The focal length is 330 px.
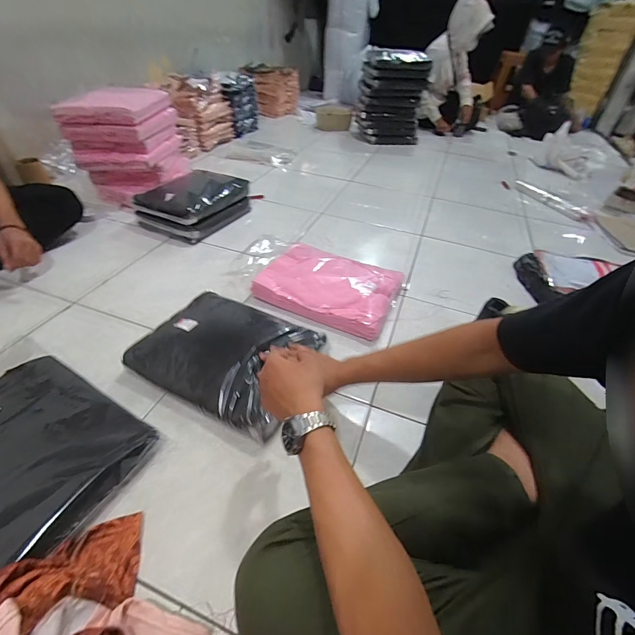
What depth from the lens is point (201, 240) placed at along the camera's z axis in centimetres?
109.7

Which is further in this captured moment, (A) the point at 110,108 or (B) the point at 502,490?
(A) the point at 110,108

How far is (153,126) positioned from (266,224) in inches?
21.57

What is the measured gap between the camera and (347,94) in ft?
7.318

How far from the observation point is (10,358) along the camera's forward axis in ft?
2.322

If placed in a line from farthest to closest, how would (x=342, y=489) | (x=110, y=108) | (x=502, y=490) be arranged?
(x=110, y=108)
(x=502, y=490)
(x=342, y=489)

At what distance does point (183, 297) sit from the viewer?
899 mm

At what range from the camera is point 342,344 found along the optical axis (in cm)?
81.2

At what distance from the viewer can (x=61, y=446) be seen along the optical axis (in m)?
0.534

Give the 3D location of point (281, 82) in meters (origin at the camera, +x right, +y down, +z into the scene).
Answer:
(-0.253, -1.631, 2.320)

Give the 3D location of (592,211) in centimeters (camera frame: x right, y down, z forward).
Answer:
(114.3, -44.2, 138.9)

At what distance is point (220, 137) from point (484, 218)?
4.791 feet

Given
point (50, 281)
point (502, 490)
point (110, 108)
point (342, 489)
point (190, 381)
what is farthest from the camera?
point (110, 108)

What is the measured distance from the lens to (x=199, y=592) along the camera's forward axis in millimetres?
449

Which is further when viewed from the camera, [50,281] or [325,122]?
[325,122]

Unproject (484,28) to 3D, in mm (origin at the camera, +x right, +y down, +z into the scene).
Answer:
(958, -1656, 1916)

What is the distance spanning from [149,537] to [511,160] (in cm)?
228.2

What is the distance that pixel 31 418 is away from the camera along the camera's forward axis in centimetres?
57.0

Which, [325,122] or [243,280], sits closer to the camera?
[243,280]

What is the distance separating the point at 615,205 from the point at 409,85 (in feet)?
3.985

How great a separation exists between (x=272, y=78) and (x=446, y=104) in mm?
1168

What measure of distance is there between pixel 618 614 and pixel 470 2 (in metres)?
2.510

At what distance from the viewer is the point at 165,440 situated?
0.595m
